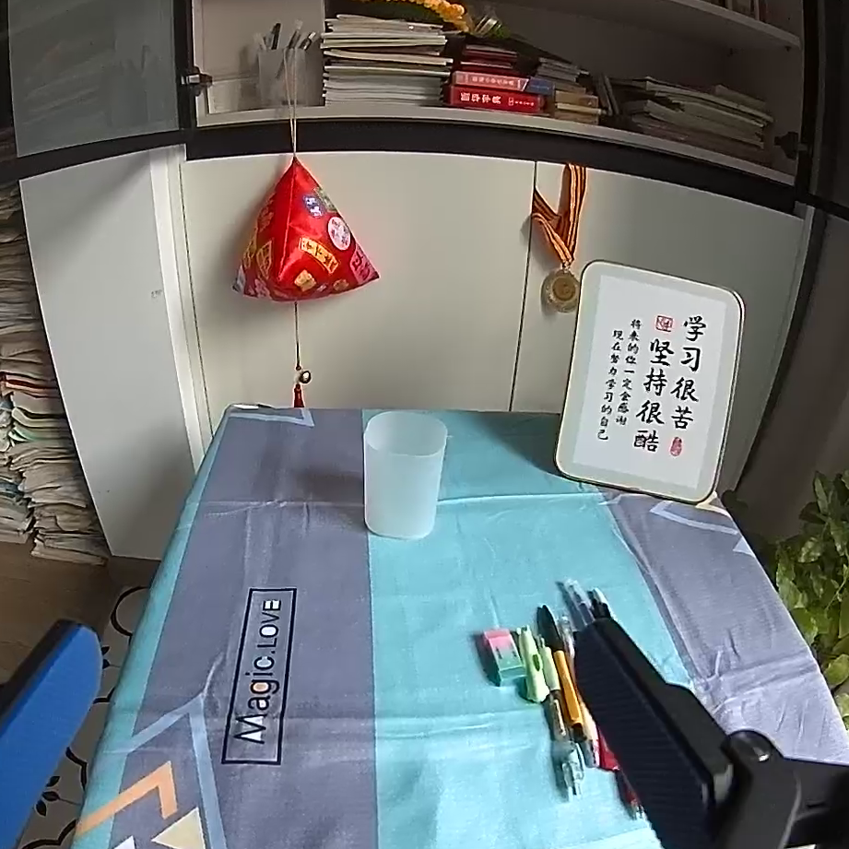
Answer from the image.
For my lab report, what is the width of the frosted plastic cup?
My estimate is 66 mm.
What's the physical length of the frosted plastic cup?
It measures roughly 117 mm.
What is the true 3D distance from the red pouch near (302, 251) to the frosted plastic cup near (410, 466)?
My estimate is 353 mm.
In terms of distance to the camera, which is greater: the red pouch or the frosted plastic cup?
The farther one is the red pouch.
